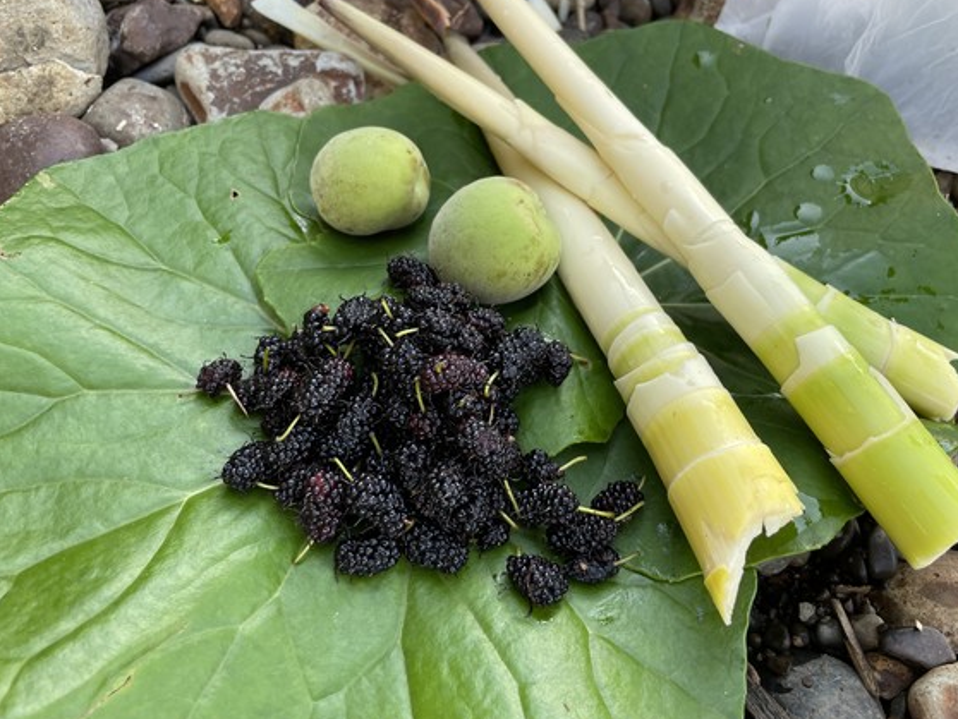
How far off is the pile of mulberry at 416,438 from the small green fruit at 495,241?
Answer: about 6.7 cm
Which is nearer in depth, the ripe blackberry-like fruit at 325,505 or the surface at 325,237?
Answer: the ripe blackberry-like fruit at 325,505
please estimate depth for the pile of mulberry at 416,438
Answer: about 45.4 cm
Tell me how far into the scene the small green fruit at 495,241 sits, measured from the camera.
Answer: about 47.5 cm
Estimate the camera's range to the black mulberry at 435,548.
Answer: about 44.3 cm
